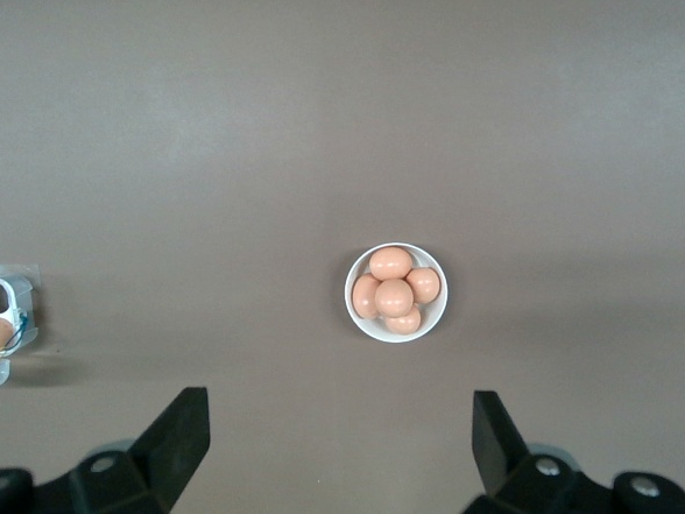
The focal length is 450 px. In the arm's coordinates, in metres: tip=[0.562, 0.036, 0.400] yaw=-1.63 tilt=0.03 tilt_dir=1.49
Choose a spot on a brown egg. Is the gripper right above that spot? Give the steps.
Brown egg: at (390, 262)
Going straight down, the gripper lands at: (371, 251)
Error right in the picture ≈ 0.022 m
Error up in the picture ≈ -0.012 m
Picture right, in the arm's axes = (cos(yaw), sin(yaw)) = (cos(-1.63), sin(-1.63)) = (-0.059, -0.998)
Picture up, in the arm's axes = (-sin(yaw), cos(yaw)) = (0.998, -0.059)
Move = error right × picture right + error up × picture up = 0.022 × (-0.059, -0.998) + (-0.012) × (0.998, -0.059) = (-0.013, -0.021) m
Target = tip + move = (0.562, 0.036) + (-0.013, -0.021) = (0.549, 0.015) m
Length of the move = √((-0.013)² + (-0.021)²) = 0.025 m
Lined up (within 0.02 m)? 0.025 ≥ 0.02, so no
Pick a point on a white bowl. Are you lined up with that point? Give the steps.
White bowl: at (432, 310)
Going straight down, the gripper lands at: (371, 251)
Error right in the picture ≈ 0.071 m
Error up in the picture ≈ -0.071 m
Picture right, in the arm's axes = (cos(yaw), sin(yaw)) = (cos(-1.63), sin(-1.63)) = (-0.059, -0.998)
Picture up, in the arm's axes = (-sin(yaw), cos(yaw)) = (0.998, -0.059)
Move = error right × picture right + error up × picture up = 0.071 × (-0.059, -0.998) + (-0.071) × (0.998, -0.059) = (-0.075, -0.067) m
Target = tip + move = (0.562, 0.036) + (-0.075, -0.067) = (0.487, -0.031) m
Length of the move = √((-0.075)² + (-0.067)²) = 0.101 m
Lined up (within 0.02 m)? 0.101 ≥ 0.02, so no
